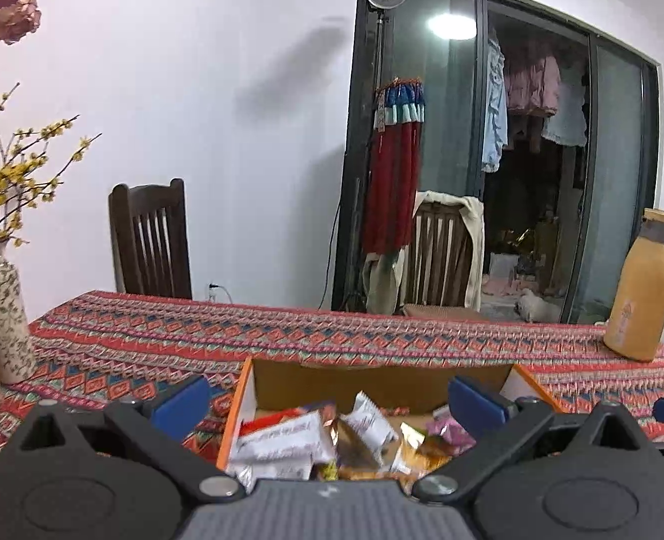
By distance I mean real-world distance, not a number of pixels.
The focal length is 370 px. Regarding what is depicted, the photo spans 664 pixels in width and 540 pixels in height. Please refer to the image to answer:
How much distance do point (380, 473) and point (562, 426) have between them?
0.220 m

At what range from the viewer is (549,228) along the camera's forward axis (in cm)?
357.7

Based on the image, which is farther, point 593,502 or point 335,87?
point 335,87

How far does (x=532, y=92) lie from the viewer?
8.000ft

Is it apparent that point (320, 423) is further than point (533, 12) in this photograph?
No

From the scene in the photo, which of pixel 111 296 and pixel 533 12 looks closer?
pixel 111 296

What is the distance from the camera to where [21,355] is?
1.191 feet

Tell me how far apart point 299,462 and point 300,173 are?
181.2 centimetres

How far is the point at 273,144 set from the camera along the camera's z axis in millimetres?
1877

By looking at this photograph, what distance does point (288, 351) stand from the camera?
568 mm

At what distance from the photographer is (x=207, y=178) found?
150.3 centimetres

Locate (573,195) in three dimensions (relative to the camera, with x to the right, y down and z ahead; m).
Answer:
(2.511, -0.794, 3.270)

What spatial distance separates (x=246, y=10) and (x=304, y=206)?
114.7cm

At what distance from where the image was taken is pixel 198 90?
1243 mm

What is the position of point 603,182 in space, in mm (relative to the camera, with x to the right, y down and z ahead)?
(1853, -616, 2028)

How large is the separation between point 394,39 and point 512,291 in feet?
8.748

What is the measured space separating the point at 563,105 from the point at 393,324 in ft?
9.343

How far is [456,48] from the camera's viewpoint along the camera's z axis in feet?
6.189

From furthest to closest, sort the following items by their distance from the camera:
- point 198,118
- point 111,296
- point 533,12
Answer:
point 533,12
point 198,118
point 111,296

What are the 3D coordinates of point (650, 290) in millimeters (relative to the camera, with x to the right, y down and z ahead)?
(644, 34, 554)

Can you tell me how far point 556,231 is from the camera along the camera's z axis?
3.535 metres

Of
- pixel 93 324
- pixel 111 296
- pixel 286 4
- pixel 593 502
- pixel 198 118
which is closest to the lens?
pixel 593 502

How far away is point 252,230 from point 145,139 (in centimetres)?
107.1
